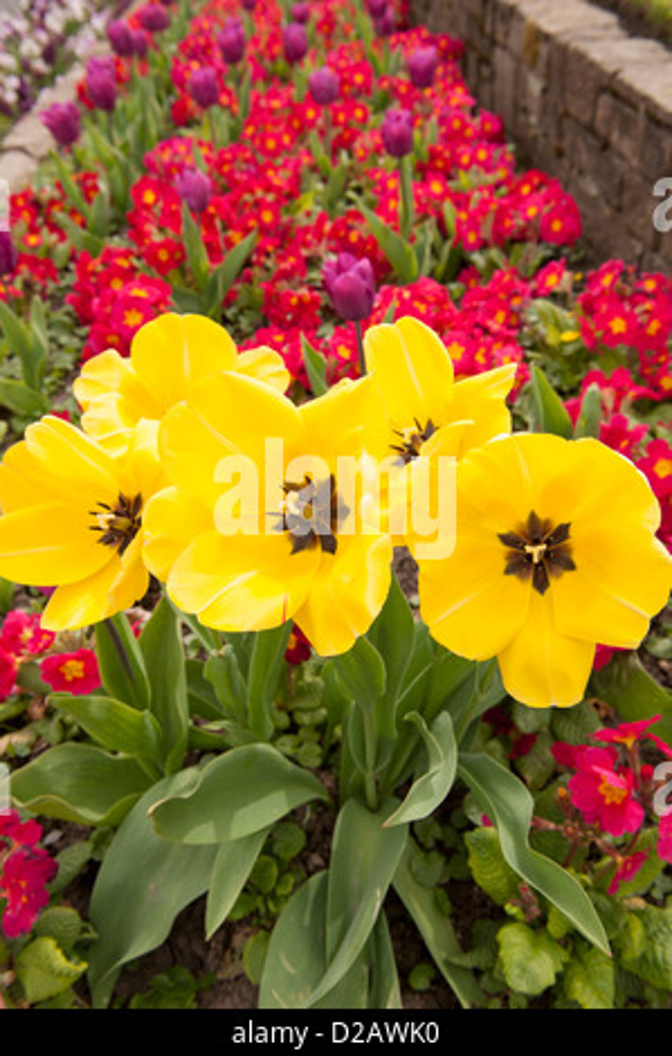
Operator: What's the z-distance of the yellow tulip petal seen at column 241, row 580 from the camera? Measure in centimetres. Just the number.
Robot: 53.6
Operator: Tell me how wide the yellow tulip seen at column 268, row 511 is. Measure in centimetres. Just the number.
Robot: 12.2
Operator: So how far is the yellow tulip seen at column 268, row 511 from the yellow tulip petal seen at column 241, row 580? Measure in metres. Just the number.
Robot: 0.036
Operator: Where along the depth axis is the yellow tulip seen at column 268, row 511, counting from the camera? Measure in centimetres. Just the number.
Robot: 55.0
